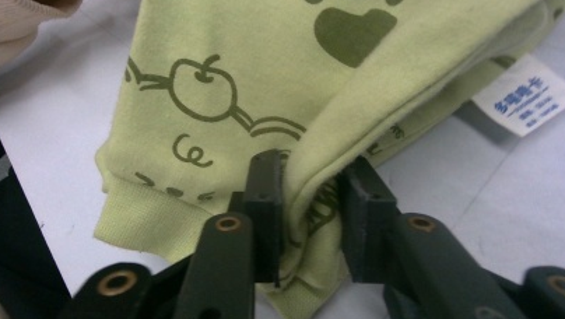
dist the white label at x=518, y=95 to the garment at x=262, y=59	3.7 inches
dist the surface at x=379, y=150 to the surface at x=30, y=41	10.0 inches
dist the surface at x=17, y=238 to the surface at x=456, y=98	13.2 inches
dist the surface at x=534, y=252 to the surface at x=388, y=73	2.9 inches
